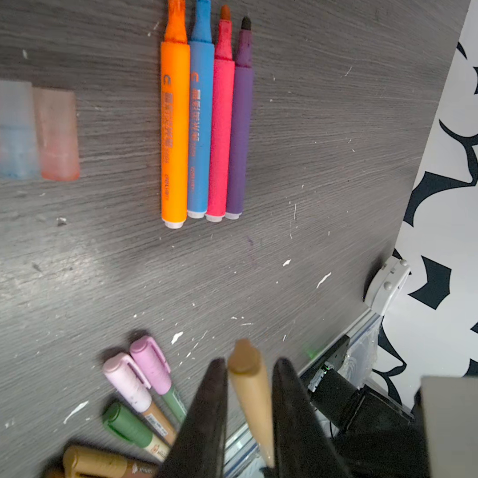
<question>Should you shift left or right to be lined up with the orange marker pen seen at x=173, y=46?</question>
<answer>left</answer>
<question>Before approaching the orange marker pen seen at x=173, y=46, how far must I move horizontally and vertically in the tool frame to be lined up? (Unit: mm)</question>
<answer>left 36 mm / up 88 mm</answer>
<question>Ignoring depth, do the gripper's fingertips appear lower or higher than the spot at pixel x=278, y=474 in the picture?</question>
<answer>higher</answer>
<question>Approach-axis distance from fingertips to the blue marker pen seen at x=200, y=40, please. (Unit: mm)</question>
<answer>120 mm</answer>
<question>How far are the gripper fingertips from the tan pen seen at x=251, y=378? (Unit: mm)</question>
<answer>2 mm</answer>
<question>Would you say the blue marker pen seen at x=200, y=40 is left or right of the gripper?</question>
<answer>left</answer>
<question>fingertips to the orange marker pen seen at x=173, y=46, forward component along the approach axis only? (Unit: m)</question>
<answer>0.11 m</answer>
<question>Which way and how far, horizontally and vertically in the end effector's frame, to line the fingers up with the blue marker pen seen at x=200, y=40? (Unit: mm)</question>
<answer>left 24 mm / up 91 mm</answer>
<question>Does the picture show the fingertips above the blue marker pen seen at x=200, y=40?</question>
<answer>no</answer>
